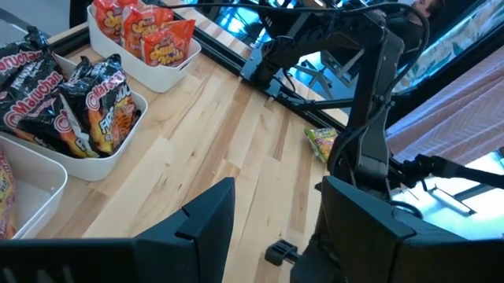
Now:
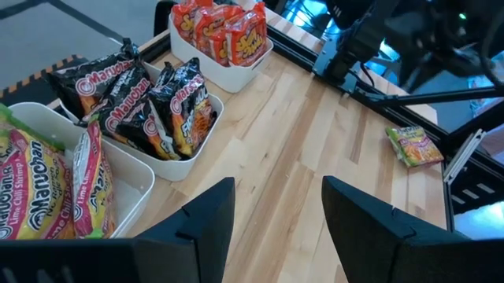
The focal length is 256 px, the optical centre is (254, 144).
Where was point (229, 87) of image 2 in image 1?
[156, 87]
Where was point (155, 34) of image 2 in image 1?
[71, 26]
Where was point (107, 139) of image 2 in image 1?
[7, 136]
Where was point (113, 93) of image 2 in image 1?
[14, 86]
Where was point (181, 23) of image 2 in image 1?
[105, 18]
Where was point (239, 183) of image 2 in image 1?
[165, 181]
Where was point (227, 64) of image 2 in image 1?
[156, 65]
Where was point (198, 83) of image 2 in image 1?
[119, 80]
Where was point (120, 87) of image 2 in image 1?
[24, 80]
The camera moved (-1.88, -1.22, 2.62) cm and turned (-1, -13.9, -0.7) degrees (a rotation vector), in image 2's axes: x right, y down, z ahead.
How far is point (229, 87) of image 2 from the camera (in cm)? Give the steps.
In image 1: (156, 87)
Lens distortion: small
Without the rotation = (156, 87) rotated by (1, 13.9, 0.7) degrees = (223, 85)
Disparity in x = 223 - 229 = -6 px, too small to triangulate
Estimated depth ~ 54.6 cm
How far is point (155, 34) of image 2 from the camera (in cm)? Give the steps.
In image 1: (71, 26)
Lens distortion: small
Without the rotation = (71, 26) rotated by (1, 13.9, 0.7) degrees = (153, 34)
Disparity in x = 153 - 155 = -2 px, too small to triangulate
Estimated depth ~ 62.9 cm
